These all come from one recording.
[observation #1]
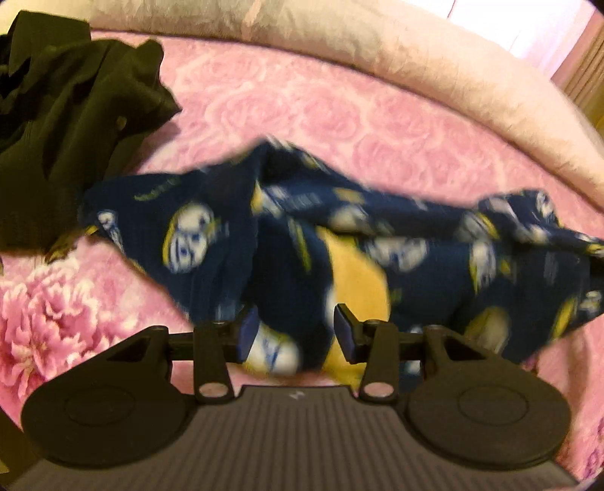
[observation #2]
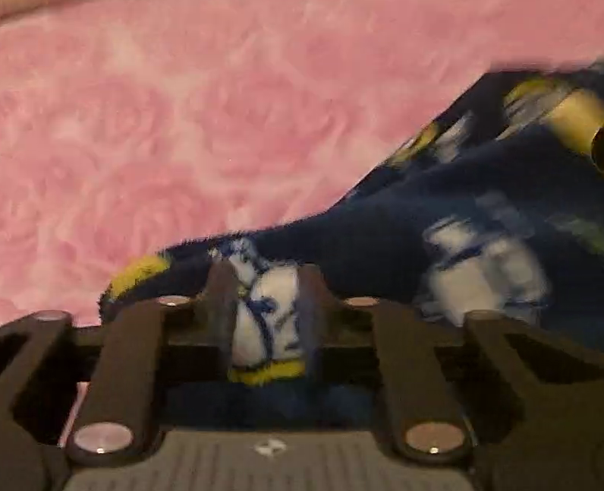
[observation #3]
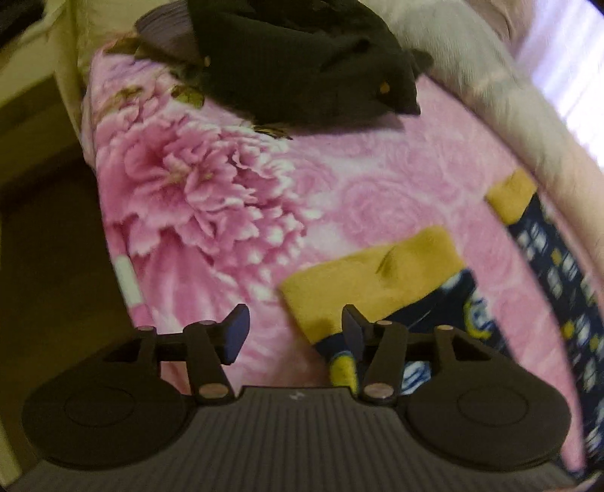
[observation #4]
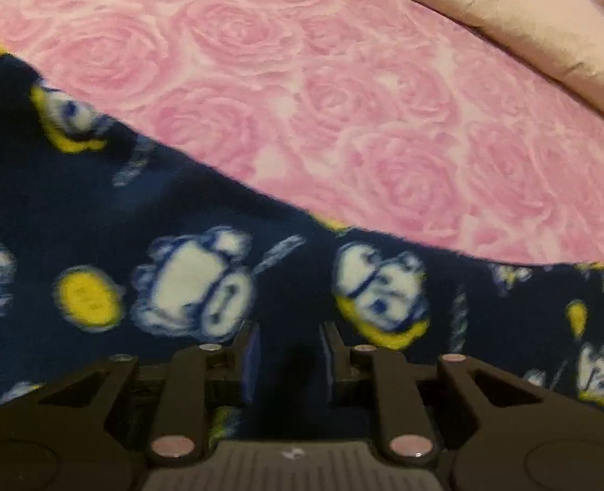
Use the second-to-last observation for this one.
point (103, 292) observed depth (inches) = 27.7
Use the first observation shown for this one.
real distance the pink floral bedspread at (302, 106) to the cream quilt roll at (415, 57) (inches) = 11.3
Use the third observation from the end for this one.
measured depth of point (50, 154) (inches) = 14.7
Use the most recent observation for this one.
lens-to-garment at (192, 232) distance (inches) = 7.4
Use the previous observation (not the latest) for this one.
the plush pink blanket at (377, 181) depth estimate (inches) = 12.9
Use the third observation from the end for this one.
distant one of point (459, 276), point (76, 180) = point (76, 180)
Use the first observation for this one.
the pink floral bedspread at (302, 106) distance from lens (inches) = 15.9
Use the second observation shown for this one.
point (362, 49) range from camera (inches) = 18.9
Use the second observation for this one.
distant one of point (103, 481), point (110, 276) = point (110, 276)
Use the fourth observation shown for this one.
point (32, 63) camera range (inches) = 9.8
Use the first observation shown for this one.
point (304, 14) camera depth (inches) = 17.2
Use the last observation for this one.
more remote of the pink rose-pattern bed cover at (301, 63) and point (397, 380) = pink rose-pattern bed cover at (301, 63)
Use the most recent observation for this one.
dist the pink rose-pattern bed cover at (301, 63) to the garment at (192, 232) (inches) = 9.1
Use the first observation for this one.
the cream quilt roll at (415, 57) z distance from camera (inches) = 17.4
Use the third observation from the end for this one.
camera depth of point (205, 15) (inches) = 20.9
